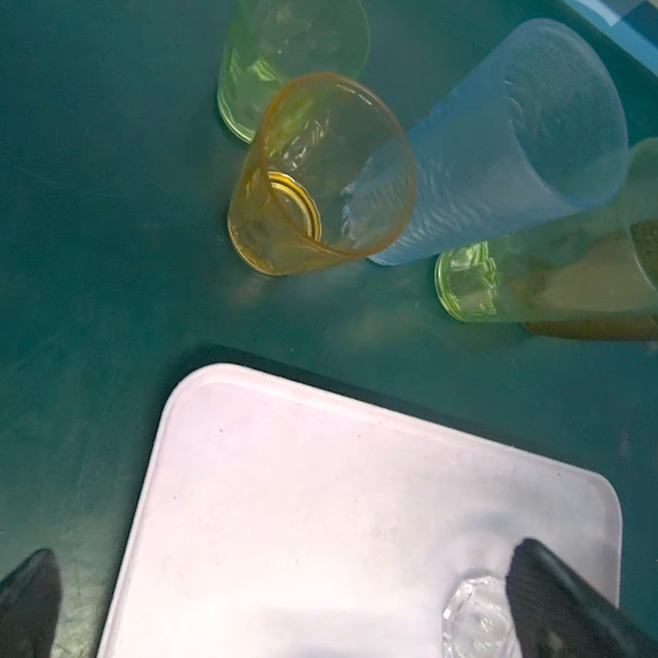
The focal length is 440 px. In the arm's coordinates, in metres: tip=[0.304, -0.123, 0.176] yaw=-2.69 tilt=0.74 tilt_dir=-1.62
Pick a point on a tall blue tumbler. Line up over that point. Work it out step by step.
Tall blue tumbler: at (501, 124)
Spot straight below the gripper: (158, 463)
Offset right in the picture ≈ 0.111 m
Offset up in the picture ≈ 0.135 m
Picture right, in the arm's axes = (cos(yaw), sin(yaw)) = (cos(-2.69), sin(-2.69)) = (-0.900, -0.436)
Picture up, in the arm's axes = (-sin(yaw), cos(yaw)) = (0.436, -0.900)
Move = offset right * picture right + offset up * picture up = 0.111 * (-0.900, -0.436) + 0.135 * (0.436, -0.900) = (-0.041, -0.170) m
Target = tip + move = (0.304, -0.123) + (-0.041, -0.170) = (0.263, -0.293) m
Length of the move = sqrt((-0.041)^2 + (-0.170)^2) = 0.175 m
Already lined up (within 0.02 m)? 0.175 >= 0.02, so no
